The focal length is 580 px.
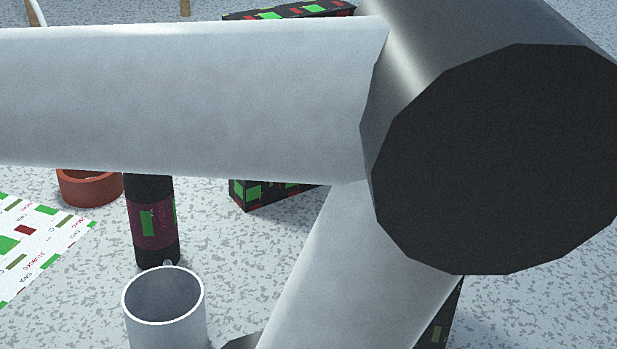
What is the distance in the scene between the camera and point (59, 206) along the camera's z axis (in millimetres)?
882

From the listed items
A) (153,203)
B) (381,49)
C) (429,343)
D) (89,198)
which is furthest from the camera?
(89,198)

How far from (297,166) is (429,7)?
0.093m

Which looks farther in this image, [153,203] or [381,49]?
[153,203]

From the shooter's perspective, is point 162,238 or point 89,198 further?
point 89,198

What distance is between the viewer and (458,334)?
2.331 feet

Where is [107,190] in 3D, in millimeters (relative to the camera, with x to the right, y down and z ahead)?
(-306, 25, 881)

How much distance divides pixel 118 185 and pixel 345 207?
69.0 cm

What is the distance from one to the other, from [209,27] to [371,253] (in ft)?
0.455

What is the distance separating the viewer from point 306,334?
0.317 meters

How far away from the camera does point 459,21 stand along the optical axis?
22.3cm

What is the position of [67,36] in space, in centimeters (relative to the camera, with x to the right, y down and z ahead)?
(-13.0, -7.4, 31.1)

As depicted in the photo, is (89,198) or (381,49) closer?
(381,49)

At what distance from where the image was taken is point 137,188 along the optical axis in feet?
2.286

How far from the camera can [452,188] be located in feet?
0.747

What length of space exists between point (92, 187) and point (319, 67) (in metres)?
0.693

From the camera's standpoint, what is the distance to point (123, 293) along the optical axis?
631 mm

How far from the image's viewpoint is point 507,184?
228 millimetres

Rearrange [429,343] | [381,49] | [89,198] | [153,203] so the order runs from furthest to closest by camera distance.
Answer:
[89,198] > [153,203] > [429,343] > [381,49]

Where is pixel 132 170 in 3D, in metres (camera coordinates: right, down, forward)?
(-0.098, -0.002, 0.322)

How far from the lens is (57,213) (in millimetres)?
867

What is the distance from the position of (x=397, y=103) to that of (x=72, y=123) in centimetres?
17.9

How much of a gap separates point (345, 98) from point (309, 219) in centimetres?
64.1
